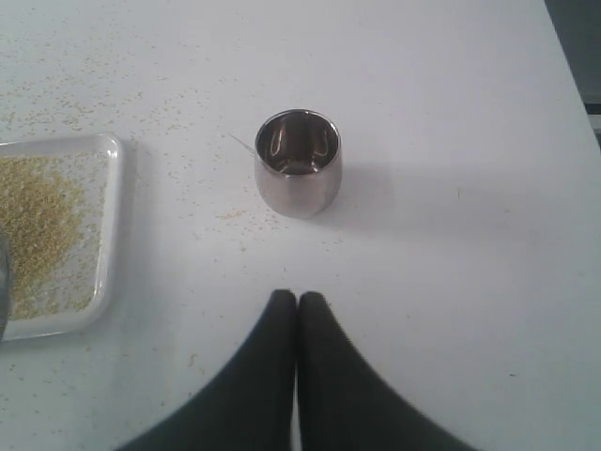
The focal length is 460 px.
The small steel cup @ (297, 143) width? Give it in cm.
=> 6.6 cm
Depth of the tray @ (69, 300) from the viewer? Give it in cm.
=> 38.3 cm
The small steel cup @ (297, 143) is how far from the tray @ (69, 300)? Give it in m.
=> 0.229 m
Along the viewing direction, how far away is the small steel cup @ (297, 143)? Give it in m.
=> 0.405 m
